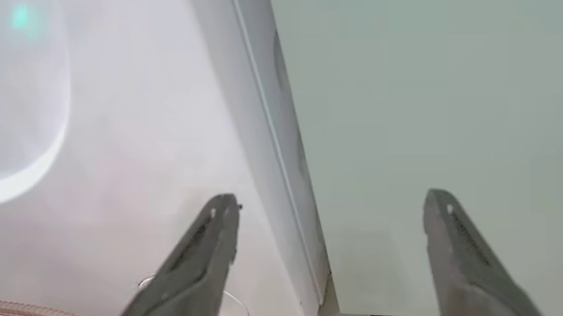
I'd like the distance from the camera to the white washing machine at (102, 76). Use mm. 279
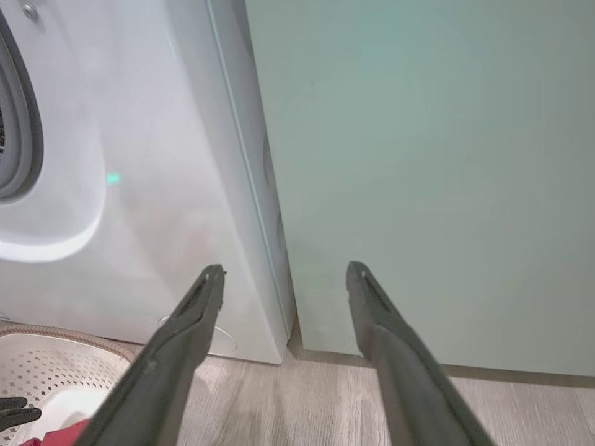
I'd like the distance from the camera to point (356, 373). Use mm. 449
